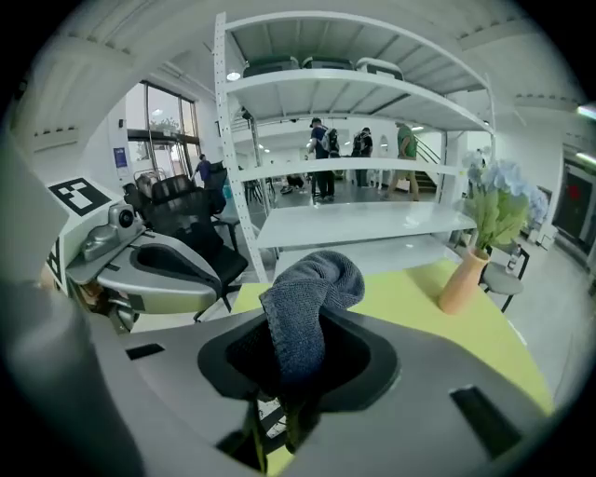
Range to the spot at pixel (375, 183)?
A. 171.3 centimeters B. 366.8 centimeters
B
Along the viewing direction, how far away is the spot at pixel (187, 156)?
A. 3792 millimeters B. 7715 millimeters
A
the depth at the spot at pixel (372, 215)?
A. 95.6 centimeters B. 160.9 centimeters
A
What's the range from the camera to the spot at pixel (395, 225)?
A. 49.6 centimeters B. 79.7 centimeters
B
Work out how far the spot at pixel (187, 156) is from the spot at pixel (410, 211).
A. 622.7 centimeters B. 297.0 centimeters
A
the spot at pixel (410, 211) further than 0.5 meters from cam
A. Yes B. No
A
